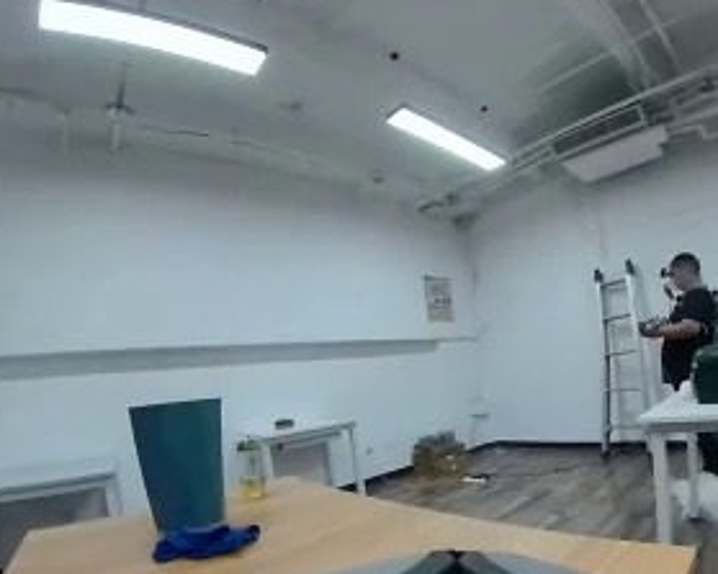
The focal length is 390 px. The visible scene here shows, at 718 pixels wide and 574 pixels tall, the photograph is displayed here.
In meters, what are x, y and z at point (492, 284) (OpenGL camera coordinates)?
(1.662, 0.066, -4.687)

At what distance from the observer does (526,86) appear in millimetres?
3166

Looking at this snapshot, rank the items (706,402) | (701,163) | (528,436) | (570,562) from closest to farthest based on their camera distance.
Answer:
(570,562), (706,402), (701,163), (528,436)

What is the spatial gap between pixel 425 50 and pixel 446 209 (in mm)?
2251

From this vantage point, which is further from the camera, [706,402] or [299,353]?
[299,353]

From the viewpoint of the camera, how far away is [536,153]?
3.695 meters

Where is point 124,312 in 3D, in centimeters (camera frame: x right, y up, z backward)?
(-170.8, -13.6, -274.3)

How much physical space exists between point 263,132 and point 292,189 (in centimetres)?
64.0

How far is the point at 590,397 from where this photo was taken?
11.041 ft

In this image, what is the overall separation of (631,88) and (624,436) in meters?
3.375

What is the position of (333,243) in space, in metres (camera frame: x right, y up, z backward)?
(-0.256, 0.433, -3.936)

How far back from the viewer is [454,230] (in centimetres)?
503.7

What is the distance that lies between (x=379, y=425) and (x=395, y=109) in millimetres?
2832

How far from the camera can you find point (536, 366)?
398.0cm

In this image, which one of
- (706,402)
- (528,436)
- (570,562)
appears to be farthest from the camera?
(528,436)

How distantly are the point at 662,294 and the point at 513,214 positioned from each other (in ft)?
6.822

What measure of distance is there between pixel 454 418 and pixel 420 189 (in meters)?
2.685

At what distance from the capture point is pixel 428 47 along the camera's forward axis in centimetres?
281.3

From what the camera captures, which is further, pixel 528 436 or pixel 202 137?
pixel 528 436

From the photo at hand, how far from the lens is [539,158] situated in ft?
12.108

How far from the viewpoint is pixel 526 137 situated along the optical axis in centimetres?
390.1

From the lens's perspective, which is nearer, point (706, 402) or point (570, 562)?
point (570, 562)

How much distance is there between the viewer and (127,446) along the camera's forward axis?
2545 mm
